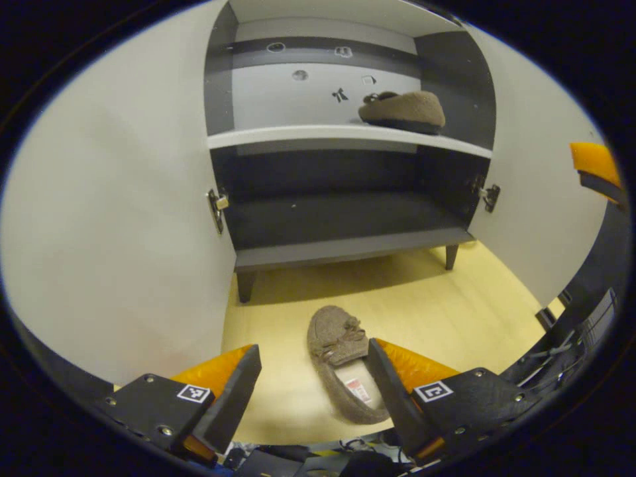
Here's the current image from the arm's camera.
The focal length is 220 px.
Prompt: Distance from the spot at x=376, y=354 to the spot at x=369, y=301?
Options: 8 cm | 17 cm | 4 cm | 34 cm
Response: 34 cm

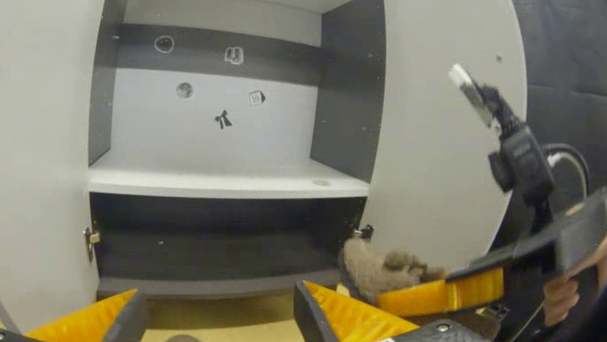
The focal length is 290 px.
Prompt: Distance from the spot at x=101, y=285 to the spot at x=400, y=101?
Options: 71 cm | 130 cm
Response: 71 cm

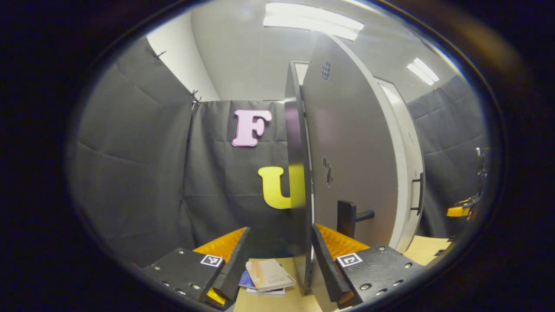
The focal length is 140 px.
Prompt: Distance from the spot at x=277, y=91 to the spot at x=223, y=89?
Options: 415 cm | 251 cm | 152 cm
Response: 152 cm

